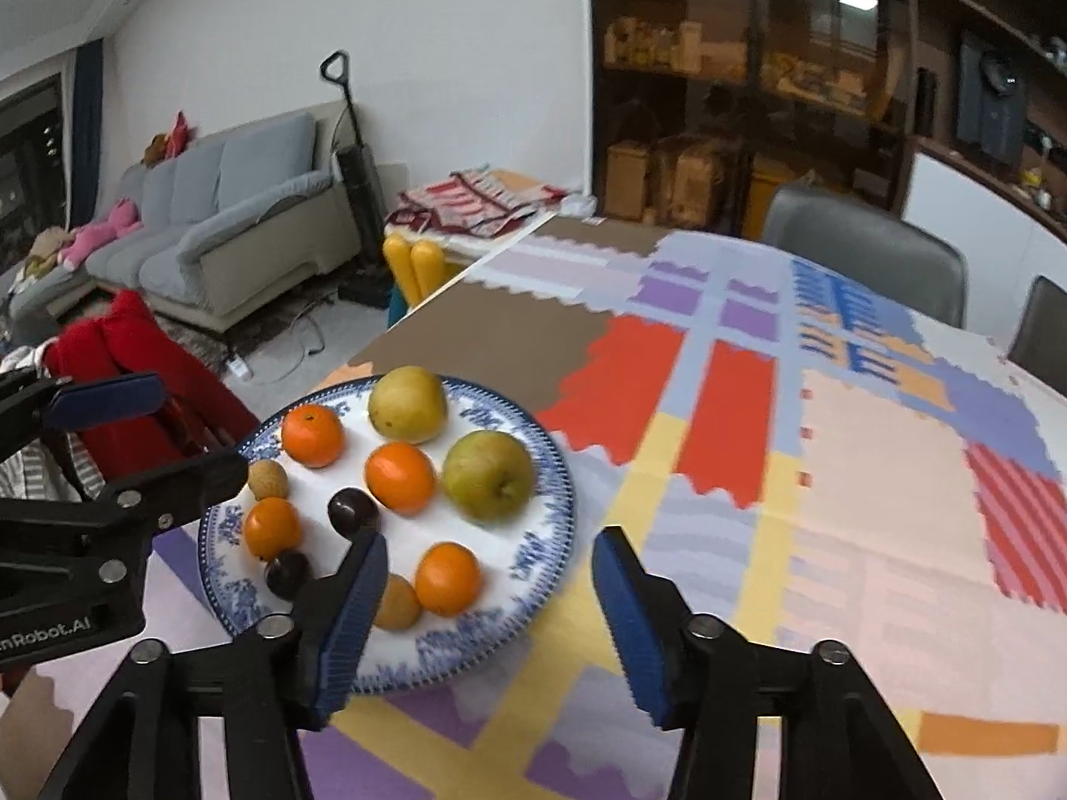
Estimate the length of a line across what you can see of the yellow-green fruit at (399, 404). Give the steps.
Physical span ≈ 4.8 cm
Edge pixels: (367, 404), (447, 404)
Apparent span = 447 - 367 = 80 px
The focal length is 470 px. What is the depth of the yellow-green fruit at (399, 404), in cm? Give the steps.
Distance from the camera = focal length · physical span / apparent span = 470 · 4.8 / 80 = 28.2 cm
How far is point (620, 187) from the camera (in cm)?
119.1
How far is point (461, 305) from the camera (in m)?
0.43
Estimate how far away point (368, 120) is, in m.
1.68
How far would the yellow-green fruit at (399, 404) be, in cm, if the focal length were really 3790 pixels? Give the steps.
Distance from the camera = focal length · physical span / apparent span = 3790 · 4.8 / 80 = 227.4 cm
